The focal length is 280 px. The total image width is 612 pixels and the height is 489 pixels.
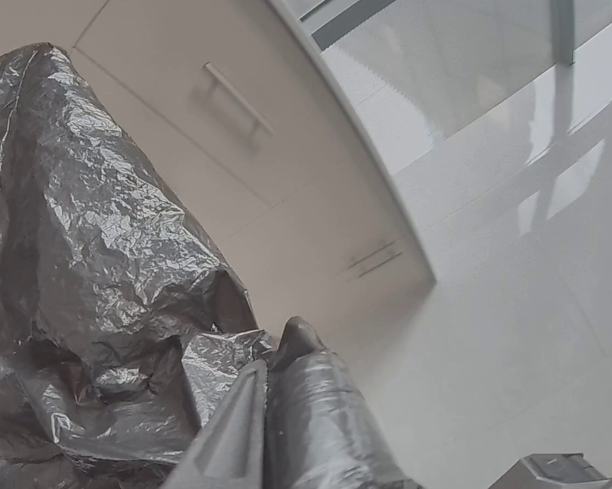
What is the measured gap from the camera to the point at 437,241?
115.8cm

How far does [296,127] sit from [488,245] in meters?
0.955

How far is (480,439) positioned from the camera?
2.525 feet

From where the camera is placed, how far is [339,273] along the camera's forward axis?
2.861ft

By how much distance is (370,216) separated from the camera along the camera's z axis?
2.251 feet

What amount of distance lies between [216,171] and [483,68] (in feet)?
4.315

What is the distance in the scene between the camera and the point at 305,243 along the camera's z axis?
0.707m

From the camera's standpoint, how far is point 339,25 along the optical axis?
680 mm

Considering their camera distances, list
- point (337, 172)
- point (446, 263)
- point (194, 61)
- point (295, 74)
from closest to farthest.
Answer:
1. point (194, 61)
2. point (295, 74)
3. point (337, 172)
4. point (446, 263)

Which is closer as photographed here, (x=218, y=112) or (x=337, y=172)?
(x=218, y=112)

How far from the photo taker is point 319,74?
0.384m

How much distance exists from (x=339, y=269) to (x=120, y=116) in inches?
26.92

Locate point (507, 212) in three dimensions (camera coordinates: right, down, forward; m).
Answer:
(0.816, -0.115, 1.032)

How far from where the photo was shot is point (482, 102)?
3.940 feet

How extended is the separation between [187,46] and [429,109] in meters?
1.191

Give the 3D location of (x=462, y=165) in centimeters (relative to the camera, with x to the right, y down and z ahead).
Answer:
(73.5, -35.0, 122.3)

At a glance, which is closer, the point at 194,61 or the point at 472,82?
the point at 194,61

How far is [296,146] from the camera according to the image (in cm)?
47.7

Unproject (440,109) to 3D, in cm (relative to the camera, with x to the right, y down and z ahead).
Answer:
(64.2, -61.2, 119.3)

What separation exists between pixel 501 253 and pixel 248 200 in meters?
0.975

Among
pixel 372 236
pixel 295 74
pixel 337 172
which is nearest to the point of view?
pixel 295 74

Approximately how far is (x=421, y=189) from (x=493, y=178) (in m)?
0.326

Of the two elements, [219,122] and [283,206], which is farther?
[283,206]
